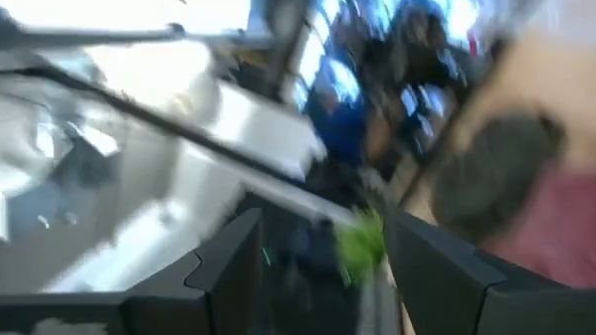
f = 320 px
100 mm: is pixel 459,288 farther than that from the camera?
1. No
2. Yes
1.
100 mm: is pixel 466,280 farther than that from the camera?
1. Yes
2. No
2.
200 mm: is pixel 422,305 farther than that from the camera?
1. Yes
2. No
2.
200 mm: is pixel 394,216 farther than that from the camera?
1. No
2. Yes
1.
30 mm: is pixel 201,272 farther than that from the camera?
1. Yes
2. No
1.
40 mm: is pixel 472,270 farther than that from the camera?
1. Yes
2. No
1.
